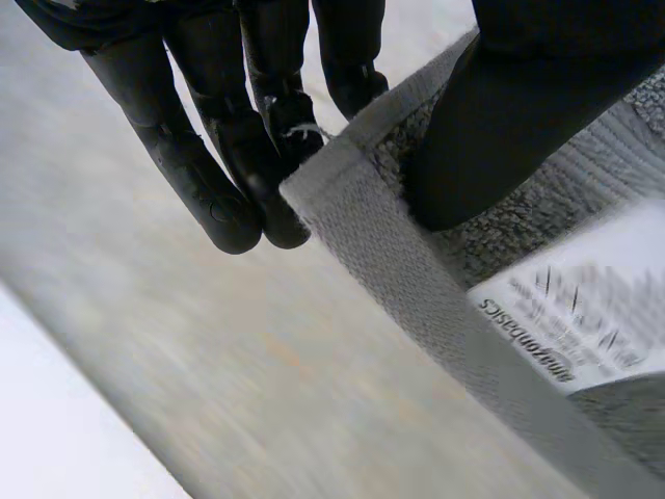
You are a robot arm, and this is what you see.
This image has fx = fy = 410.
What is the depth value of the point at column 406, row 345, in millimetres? Roughly 495 mm from the viewpoint.
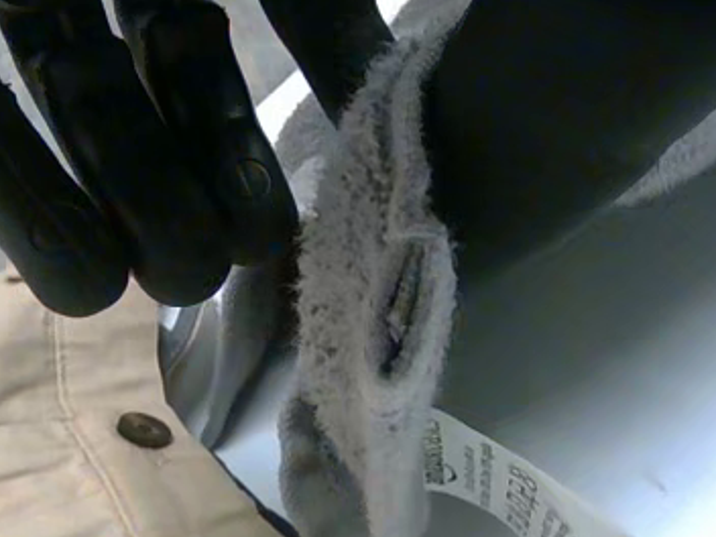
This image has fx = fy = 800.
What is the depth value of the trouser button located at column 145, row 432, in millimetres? Roughly 251 mm from the viewpoint.
